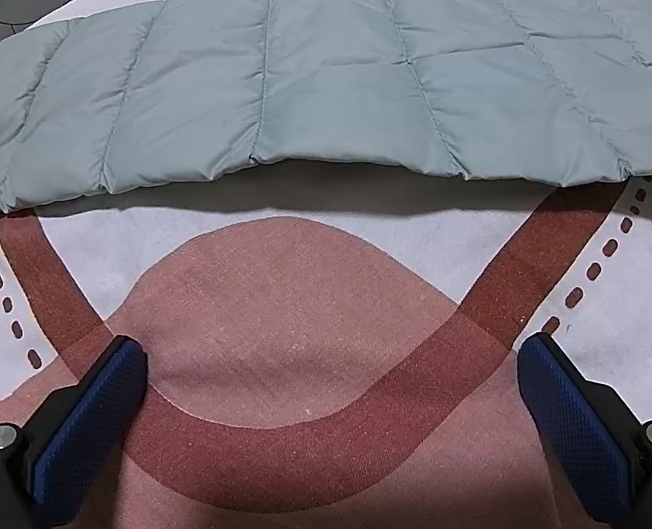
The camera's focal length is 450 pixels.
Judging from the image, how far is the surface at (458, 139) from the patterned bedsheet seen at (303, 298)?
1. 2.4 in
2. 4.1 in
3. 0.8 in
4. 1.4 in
1
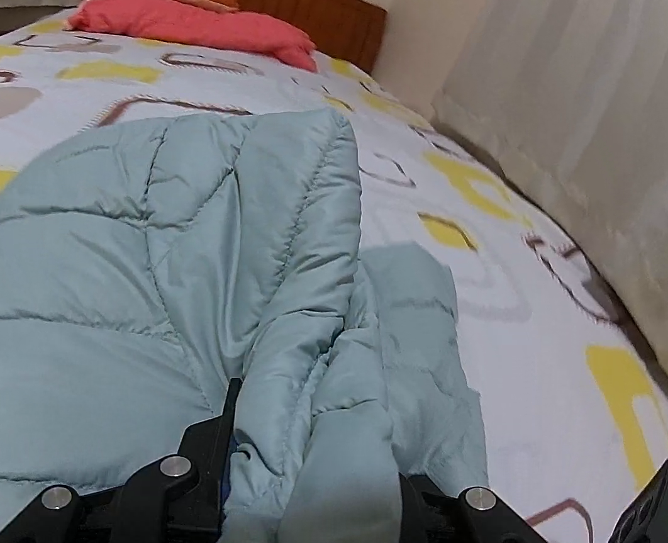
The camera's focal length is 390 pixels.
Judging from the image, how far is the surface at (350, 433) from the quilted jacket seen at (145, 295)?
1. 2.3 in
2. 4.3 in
2
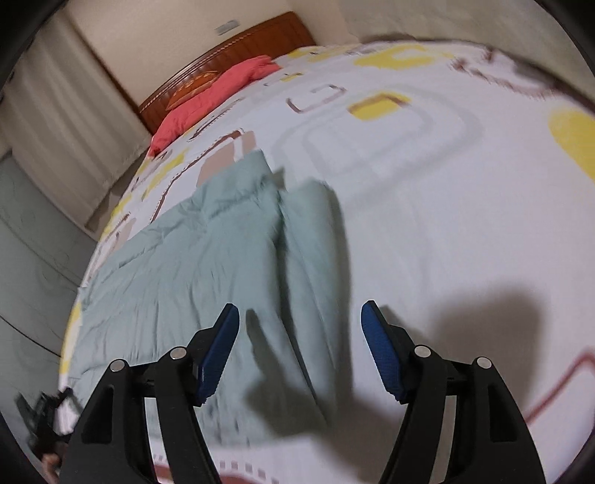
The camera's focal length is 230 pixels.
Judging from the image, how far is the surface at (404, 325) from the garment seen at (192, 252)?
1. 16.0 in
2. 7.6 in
2
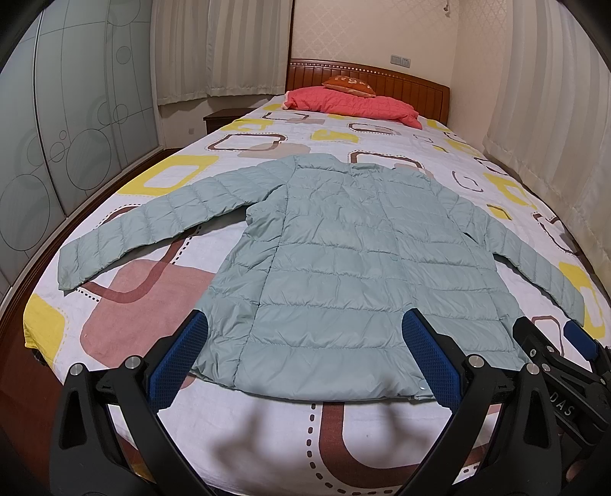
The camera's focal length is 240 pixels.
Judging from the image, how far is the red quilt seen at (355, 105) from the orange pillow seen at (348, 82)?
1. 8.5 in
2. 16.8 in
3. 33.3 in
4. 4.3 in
1
